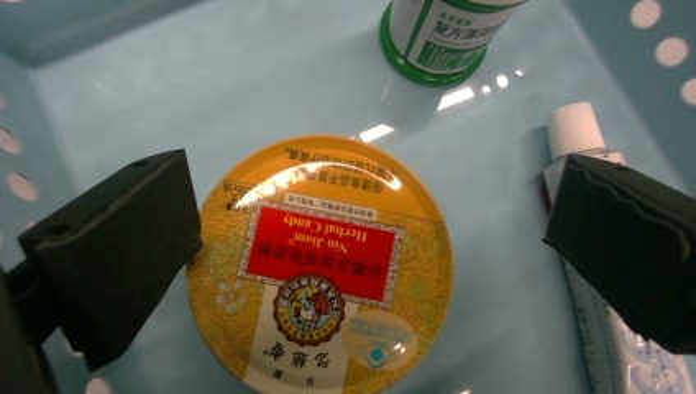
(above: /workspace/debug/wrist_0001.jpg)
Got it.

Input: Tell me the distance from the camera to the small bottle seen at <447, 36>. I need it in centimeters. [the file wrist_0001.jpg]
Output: 10.3
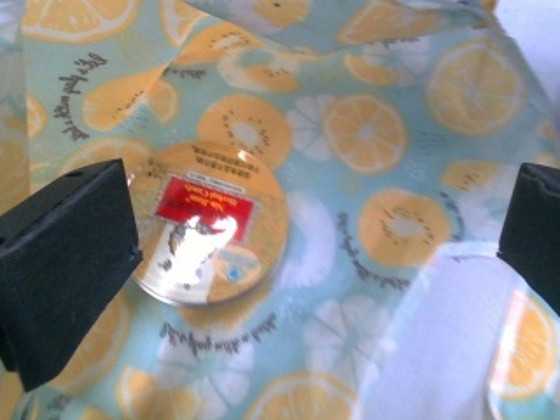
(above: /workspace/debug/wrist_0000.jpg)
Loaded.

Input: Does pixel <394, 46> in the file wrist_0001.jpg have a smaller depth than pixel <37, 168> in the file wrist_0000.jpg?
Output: yes
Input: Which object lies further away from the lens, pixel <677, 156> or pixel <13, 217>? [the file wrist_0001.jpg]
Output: pixel <677, 156>
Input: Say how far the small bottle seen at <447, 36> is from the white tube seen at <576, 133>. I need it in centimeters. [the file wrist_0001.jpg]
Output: 5.0
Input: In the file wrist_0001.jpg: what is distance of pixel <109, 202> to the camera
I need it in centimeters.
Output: 6.2
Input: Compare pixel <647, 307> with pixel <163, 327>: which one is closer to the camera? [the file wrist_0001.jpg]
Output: pixel <647, 307>
